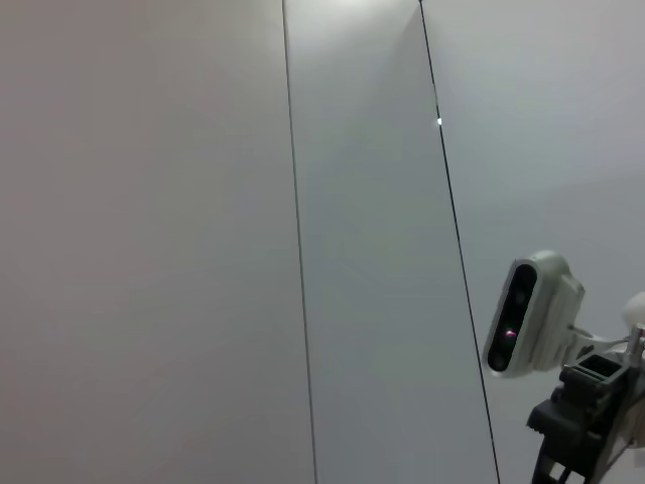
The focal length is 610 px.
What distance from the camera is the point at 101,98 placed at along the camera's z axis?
55.5cm

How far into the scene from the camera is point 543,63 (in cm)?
103.1

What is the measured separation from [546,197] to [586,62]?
0.22m

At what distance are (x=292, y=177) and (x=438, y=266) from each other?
1.203 ft

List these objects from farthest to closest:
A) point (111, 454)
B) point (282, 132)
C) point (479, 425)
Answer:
point (479, 425) → point (282, 132) → point (111, 454)

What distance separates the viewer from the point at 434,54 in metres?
1.18

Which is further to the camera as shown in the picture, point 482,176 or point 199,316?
point 482,176

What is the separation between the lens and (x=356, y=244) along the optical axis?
83.4cm

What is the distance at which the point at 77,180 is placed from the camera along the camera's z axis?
1.692 ft

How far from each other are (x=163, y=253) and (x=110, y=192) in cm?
7.3

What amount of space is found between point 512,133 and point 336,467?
0.64 metres

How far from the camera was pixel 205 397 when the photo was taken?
570 millimetres

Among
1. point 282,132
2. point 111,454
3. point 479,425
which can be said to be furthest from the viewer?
point 479,425

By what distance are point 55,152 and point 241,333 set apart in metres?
0.24

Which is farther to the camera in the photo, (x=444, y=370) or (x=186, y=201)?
(x=444, y=370)

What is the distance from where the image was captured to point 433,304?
97.2 centimetres

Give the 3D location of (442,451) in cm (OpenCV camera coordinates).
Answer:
(18.2, 29.7, 88.8)

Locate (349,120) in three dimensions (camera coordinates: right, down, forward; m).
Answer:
(0.049, -0.182, 0.897)

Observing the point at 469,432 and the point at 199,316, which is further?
the point at 469,432

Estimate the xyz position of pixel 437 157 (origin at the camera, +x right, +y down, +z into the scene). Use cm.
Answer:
(22.0, -15.7, 111.1)

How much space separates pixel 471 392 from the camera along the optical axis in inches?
39.44

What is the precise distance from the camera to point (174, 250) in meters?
0.58

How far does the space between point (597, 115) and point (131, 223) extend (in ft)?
2.45
